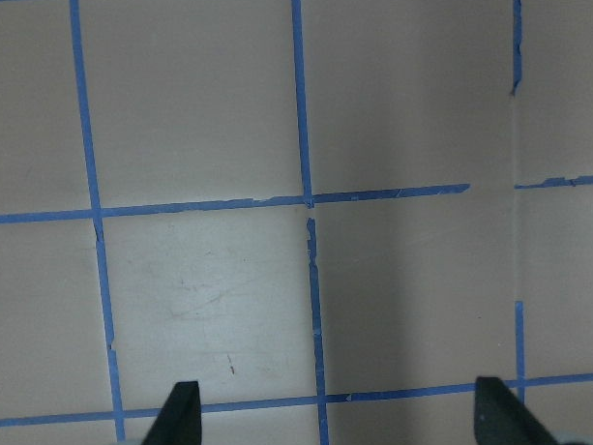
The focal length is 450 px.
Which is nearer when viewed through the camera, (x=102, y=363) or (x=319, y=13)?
(x=319, y=13)

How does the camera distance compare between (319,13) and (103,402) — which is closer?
(319,13)

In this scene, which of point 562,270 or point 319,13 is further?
point 562,270

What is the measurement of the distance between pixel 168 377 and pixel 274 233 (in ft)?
0.698

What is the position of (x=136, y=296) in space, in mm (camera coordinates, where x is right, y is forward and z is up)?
(-185, 520, -86)

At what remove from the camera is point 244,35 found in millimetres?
493

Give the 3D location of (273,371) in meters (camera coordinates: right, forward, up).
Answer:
(-0.028, 0.531, -0.178)

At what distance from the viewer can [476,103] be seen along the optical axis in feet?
1.652

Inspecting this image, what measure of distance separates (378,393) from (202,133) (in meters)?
0.369

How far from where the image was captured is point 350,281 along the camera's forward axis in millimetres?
522

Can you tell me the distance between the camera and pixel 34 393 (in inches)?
20.85

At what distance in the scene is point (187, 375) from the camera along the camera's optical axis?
530mm

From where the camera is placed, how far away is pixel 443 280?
523mm

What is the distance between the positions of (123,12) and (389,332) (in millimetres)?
468

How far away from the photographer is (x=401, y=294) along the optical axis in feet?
1.720

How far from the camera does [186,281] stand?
1.703 ft

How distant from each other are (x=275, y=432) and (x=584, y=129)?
508 mm

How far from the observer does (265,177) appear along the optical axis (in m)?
0.509

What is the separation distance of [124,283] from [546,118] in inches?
20.44

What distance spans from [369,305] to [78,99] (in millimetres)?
402

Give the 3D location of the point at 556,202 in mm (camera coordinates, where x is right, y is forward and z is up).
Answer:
(302, 516, 23)
